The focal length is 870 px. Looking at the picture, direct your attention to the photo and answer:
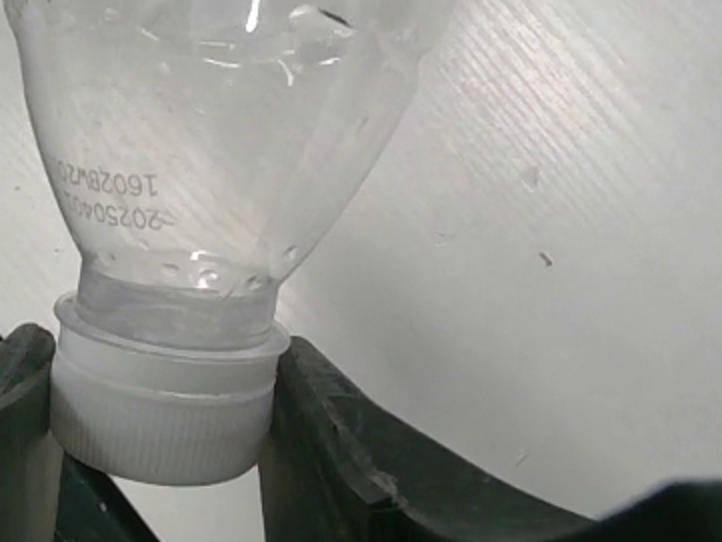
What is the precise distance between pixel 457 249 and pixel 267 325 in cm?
13.5

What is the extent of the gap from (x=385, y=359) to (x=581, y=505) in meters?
0.07

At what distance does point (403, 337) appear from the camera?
256 millimetres

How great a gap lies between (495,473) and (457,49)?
0.12m

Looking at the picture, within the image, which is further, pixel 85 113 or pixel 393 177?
pixel 393 177

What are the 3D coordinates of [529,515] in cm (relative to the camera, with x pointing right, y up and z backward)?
(1.4, -2.1, -8.0)

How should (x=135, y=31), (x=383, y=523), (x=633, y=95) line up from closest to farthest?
(x=383, y=523) → (x=135, y=31) → (x=633, y=95)

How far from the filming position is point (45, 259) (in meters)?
0.26

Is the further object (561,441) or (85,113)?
(561,441)

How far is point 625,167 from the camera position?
0.25 meters

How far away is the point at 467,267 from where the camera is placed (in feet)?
0.83

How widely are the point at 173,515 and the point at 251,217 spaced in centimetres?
17.8

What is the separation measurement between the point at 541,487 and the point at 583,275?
0.197 ft

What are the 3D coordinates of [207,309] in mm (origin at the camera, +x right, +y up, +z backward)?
(-21, -5, -116)

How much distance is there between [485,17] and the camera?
0.25 metres

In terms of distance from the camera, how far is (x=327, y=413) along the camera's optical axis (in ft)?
0.34

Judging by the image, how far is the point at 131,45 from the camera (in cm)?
10.7

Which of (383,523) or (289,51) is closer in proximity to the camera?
(383,523)

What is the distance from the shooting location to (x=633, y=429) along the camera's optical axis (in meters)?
0.25

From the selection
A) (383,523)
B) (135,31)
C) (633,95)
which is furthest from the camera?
(633,95)

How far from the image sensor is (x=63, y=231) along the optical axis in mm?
262

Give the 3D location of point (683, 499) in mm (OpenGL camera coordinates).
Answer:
(12, -9, -38)

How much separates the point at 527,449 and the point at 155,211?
17.2 centimetres
